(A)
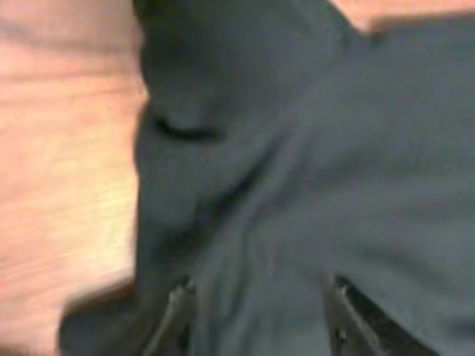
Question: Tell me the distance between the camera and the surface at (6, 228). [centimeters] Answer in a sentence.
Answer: Measured from the camera, the surface at (6, 228) is 21.1 centimetres away.

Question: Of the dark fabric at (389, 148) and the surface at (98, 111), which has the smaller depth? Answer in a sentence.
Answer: Between the dark fabric at (389, 148) and the surface at (98, 111), the one more in the foreground is the surface at (98, 111).

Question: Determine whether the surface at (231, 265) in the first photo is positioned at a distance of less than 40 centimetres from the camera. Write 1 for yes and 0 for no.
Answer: 1

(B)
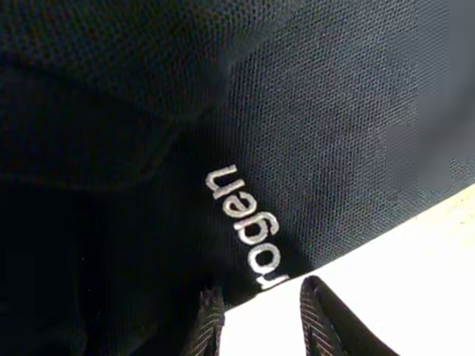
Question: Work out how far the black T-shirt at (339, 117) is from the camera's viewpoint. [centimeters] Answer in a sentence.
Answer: Along the camera's viewing axis, the black T-shirt at (339, 117) is 8.7 centimetres out.

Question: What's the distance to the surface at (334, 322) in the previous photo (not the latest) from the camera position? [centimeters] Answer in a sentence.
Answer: The picture puts the surface at (334, 322) in the previous photo (not the latest) at a depth of 8.3 centimetres.

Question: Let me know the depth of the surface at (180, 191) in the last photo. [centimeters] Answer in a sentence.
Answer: The camera is separated from the surface at (180, 191) in the last photo by 8.5 centimetres.

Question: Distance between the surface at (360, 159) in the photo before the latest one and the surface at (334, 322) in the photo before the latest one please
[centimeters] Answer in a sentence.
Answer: The segment joining the surface at (360, 159) in the photo before the latest one and the surface at (334, 322) in the photo before the latest one has a length of 19.0 centimetres.

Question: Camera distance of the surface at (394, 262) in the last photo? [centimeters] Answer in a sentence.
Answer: Along the camera's viewing axis, the surface at (394, 262) in the last photo is 10.9 centimetres out.

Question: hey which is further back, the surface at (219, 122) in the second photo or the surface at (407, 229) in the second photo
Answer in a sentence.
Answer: Of the pair the surface at (219, 122) in the second photo and the surface at (407, 229) in the second photo, the one farther out is the surface at (407, 229) in the second photo.

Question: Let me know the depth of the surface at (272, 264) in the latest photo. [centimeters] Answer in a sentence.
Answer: The surface at (272, 264) in the latest photo is at a depth of 9.5 centimetres.

